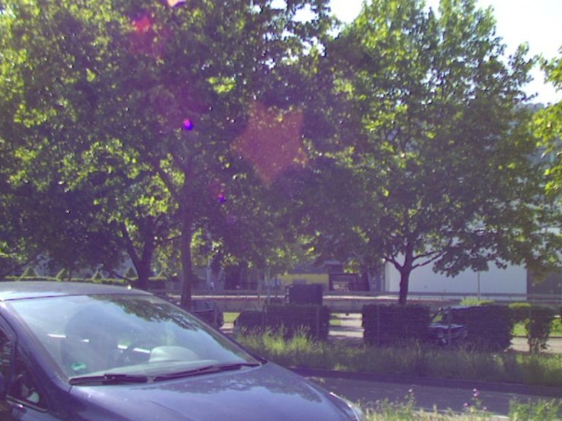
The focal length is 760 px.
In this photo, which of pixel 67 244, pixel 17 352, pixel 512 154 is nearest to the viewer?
pixel 17 352

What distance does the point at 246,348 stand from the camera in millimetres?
4454

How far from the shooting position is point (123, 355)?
4950mm

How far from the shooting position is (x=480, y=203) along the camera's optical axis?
86.5 ft

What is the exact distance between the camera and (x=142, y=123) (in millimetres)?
19058

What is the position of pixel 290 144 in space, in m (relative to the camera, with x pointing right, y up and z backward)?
(0.23, 1.40, -16.97)

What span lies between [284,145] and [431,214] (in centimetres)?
738

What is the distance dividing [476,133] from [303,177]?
10641mm

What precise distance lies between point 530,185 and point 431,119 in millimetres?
4182

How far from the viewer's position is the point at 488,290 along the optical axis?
76504mm

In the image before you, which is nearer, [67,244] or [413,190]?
[413,190]

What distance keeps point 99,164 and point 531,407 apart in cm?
1470

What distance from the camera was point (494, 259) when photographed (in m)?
24.4

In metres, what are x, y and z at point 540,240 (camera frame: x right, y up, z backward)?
(8.87, -1.02, -26.39)

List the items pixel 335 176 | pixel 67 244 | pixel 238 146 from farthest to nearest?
pixel 67 244 → pixel 238 146 → pixel 335 176

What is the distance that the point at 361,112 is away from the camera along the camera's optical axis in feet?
57.4

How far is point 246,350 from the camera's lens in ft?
14.6

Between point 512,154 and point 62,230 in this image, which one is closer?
point 512,154

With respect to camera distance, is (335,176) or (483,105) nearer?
(335,176)

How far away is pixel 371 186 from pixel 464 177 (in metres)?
9.47

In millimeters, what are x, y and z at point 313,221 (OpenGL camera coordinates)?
(1196, -417, -27514)

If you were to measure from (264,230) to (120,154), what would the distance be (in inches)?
439

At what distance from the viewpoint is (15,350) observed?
535cm
